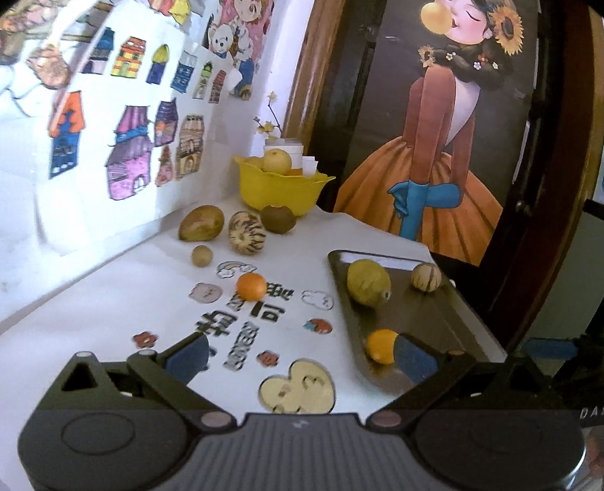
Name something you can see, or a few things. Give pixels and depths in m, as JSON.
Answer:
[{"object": "yellow bowl", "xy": [279, 189], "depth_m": 0.538}, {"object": "white jar", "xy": [286, 148], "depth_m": 0.544}, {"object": "metal tray", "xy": [447, 318], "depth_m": 0.355}, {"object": "green pear-like fruit", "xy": [368, 282], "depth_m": 0.329}, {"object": "kiwi", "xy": [278, 218], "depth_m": 0.497}, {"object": "mango", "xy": [202, 223], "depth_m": 0.393}]

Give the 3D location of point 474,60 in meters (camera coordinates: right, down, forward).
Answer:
(0.571, -0.630, 0.695)

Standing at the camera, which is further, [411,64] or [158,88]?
[411,64]

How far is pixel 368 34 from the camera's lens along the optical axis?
2.395 ft

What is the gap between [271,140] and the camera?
564mm

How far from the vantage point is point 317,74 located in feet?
2.019

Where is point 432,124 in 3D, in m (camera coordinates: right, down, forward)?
(0.415, -0.392, 0.803)

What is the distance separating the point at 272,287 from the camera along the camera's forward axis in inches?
13.55

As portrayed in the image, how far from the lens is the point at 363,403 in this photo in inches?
8.06

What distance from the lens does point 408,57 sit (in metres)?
0.737

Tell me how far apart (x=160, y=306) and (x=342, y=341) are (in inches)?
7.25

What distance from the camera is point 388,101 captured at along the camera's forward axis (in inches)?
31.55

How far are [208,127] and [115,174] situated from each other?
22.2cm

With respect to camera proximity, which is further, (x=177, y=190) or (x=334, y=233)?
(x=334, y=233)

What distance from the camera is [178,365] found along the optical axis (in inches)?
3.85

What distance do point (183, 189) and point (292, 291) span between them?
0.792 feet

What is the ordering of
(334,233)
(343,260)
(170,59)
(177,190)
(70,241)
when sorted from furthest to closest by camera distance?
(334,233), (343,260), (177,190), (170,59), (70,241)

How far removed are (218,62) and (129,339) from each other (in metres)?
0.418
